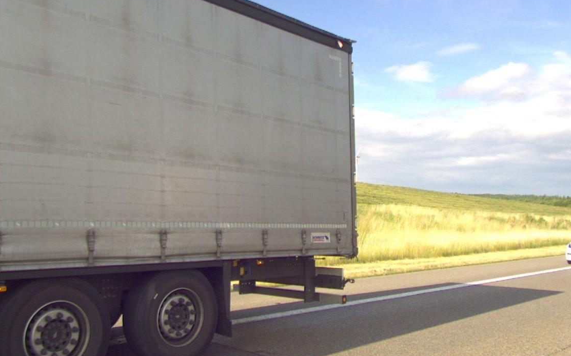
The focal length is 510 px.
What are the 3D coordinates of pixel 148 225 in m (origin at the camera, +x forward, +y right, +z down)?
(4.85, -1.34, 0.45)

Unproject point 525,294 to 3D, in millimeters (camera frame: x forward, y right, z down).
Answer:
(10946, 4903, 2328)

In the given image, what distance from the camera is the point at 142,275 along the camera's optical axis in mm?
5124

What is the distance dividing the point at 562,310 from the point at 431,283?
4026mm

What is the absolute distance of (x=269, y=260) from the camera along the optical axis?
5.96m

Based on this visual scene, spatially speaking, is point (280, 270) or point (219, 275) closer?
point (219, 275)

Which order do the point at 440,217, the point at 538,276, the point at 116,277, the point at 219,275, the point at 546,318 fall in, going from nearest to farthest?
the point at 116,277 < the point at 219,275 < the point at 546,318 < the point at 538,276 < the point at 440,217

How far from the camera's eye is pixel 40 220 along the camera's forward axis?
4.04m

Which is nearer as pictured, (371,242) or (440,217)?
(371,242)

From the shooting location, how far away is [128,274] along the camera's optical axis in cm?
502

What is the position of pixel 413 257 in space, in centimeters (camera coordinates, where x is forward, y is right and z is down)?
(2244, 545, 332)

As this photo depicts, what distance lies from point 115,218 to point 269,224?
6.58 feet

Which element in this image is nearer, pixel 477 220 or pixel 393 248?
pixel 393 248

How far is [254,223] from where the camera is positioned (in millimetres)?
5799

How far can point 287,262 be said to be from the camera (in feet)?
22.7

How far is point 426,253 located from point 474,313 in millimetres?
15469

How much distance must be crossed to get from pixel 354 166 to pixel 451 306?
3.58m

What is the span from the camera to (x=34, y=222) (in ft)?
13.0

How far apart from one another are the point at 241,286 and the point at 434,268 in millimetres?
10621

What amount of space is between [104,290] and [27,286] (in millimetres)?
1182

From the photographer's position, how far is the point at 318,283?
7415 mm

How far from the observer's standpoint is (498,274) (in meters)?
15.2

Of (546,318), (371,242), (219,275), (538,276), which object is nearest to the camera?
(219,275)
